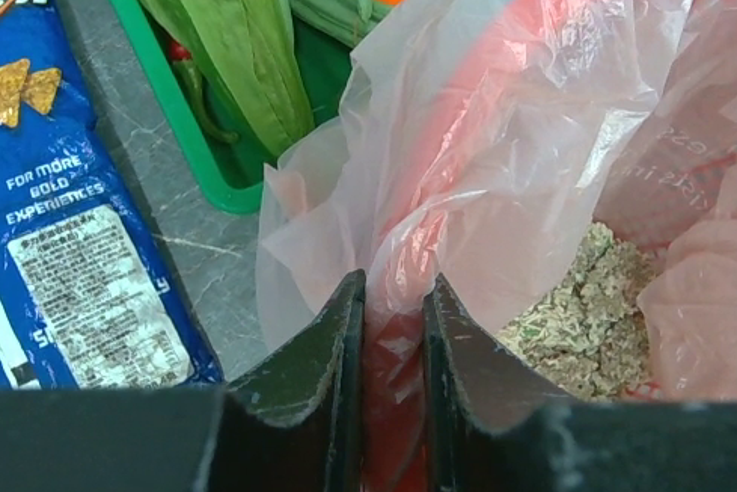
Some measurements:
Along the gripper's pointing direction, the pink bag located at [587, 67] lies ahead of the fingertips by 5 cm.
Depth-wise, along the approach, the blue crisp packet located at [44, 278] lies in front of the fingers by 8 cm.
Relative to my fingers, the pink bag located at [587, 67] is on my right.
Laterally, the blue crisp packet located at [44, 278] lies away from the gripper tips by 17 cm to the left.
